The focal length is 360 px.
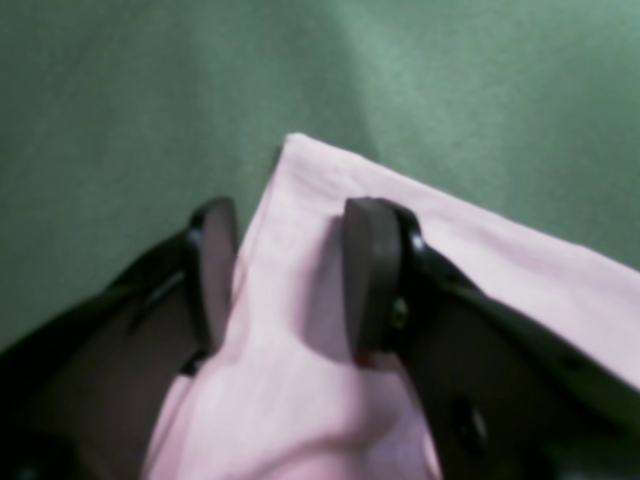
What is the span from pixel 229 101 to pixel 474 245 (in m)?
0.101

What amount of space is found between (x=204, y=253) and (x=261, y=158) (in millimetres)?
54

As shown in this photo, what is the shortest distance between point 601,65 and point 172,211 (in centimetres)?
17.1

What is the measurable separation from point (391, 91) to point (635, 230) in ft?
0.320

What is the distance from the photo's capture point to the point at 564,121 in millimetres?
140

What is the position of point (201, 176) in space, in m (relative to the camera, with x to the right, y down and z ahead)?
(-0.042, -0.022, 0.126)

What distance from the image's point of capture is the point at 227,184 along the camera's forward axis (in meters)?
0.126

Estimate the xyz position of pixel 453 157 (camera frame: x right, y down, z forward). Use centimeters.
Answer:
(4.7, -3.0, 13.4)

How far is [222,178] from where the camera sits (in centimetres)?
12.6

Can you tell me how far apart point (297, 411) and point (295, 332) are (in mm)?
23

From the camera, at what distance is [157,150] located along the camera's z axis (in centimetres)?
12.7

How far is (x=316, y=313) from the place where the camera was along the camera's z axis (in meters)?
0.115

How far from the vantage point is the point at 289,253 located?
0.392 ft

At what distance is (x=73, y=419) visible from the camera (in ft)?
0.175

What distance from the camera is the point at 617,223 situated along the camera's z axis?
5.20 inches

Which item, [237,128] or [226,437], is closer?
[226,437]

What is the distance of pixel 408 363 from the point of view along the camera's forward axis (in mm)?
91

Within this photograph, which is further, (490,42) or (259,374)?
(490,42)

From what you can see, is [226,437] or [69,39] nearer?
[226,437]

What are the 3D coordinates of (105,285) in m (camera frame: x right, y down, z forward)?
(-0.071, 0.015, 0.115)
